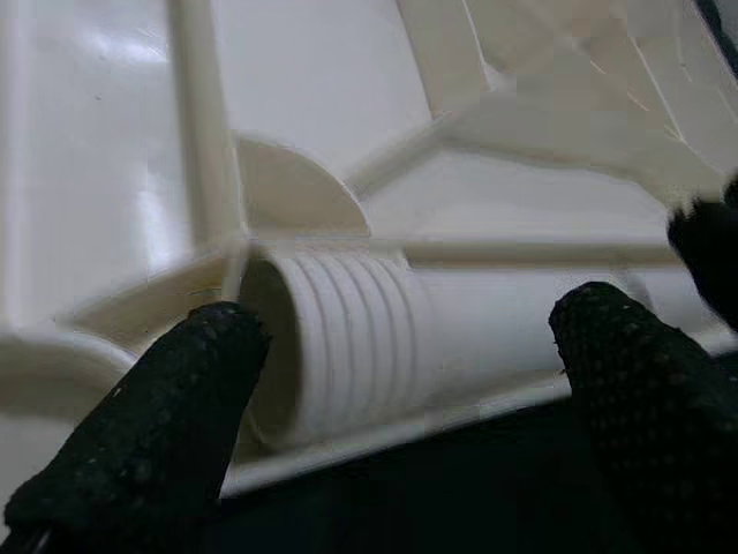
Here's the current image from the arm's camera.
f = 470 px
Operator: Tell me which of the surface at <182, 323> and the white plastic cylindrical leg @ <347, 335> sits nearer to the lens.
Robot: surface at <182, 323>
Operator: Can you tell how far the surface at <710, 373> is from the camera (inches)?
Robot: 2.5
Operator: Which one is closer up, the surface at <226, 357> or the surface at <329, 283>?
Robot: surface at <226, 357>
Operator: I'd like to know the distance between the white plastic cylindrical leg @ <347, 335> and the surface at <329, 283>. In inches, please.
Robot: 0.5
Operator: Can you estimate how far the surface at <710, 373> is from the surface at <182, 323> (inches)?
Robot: 3.1
